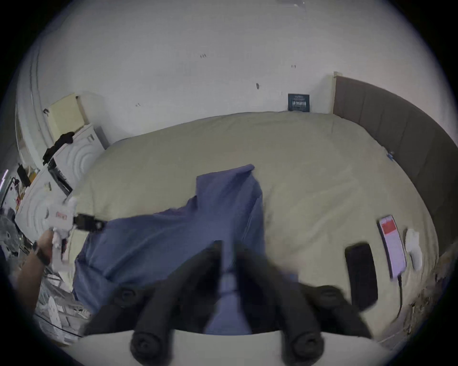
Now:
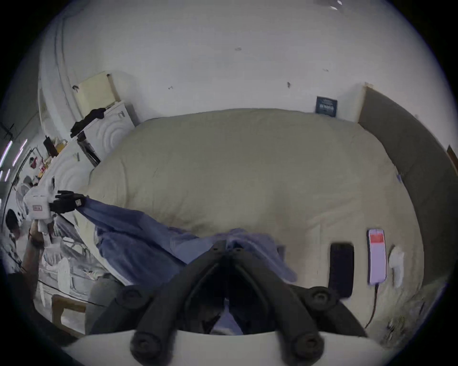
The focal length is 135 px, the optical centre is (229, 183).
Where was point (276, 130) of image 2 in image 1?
[251, 132]
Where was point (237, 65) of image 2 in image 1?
[203, 72]
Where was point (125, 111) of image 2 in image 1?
[94, 134]
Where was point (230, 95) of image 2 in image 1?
[199, 105]
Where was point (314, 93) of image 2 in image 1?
[284, 91]
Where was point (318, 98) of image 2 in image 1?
[289, 95]
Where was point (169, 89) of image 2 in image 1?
[136, 106]
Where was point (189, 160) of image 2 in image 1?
[157, 178]
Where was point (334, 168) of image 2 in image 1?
[325, 160]
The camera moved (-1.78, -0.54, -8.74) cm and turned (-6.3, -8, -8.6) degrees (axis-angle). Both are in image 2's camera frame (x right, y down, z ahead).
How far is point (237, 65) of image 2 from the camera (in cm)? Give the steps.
Match in image 1: (203, 72)
Lens distortion: too large to triangulate
Estimated depth: about 72.4 cm
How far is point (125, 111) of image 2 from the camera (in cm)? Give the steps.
Match in image 1: (94, 134)
Lens distortion: too large to triangulate
Estimated depth: about 104.4 cm
